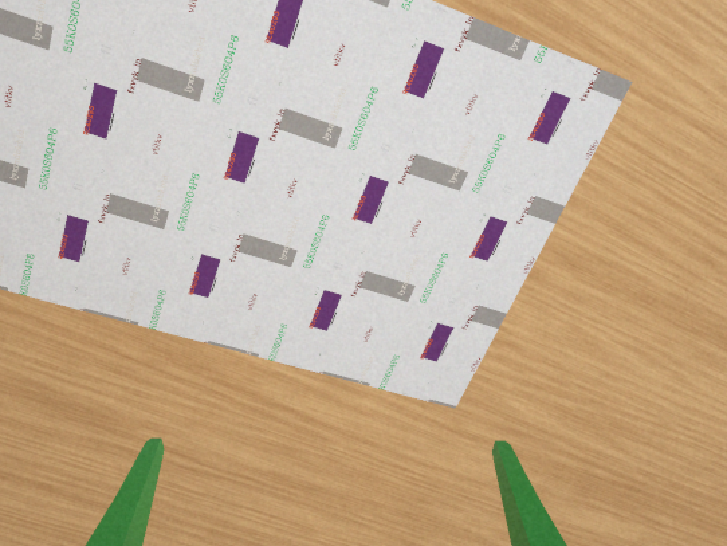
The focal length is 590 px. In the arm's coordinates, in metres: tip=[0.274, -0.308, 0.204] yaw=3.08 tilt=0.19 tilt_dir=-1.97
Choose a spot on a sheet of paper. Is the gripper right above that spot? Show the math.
Sheet of paper: at (262, 149)
Going straight down, the gripper lands at: (308, 198)
Gap right in the image ≈ -0.023 m
Gap up in the image ≈ 0.026 m
Image right, in the arm's axes = (cos(yaw), sin(yaw)) = (cos(3.08), sin(3.08)) = (-0.998, 0.062)
Image up, in the arm's axes = (-sin(yaw), cos(yaw)) = (-0.062, -0.998)
Move = gap right × image right + gap up × image up = -0.023 × (-0.998, 0.062) + 0.026 × (-0.062, -0.998) = (0.021, -0.027) m
Goal = tip + move = (0.274, -0.308) + (0.021, -0.027) = (0.295, -0.335) m
Length of the move = √(0.021² + (-0.027)²) = 0.034 m
Lined up (within 0.02 m)? 0.034 ≥ 0.02, so no
